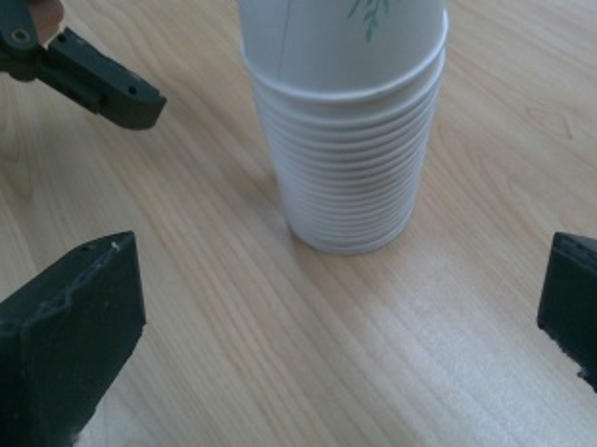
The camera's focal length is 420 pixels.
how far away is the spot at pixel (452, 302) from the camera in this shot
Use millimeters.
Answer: 201
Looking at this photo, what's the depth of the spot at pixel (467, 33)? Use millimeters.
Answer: 294
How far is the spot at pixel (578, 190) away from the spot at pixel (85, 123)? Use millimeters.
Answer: 318
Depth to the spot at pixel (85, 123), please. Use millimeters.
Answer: 298
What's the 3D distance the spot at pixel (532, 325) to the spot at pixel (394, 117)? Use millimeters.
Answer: 124
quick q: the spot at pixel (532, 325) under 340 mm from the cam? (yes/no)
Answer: yes
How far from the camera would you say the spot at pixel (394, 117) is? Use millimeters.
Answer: 138
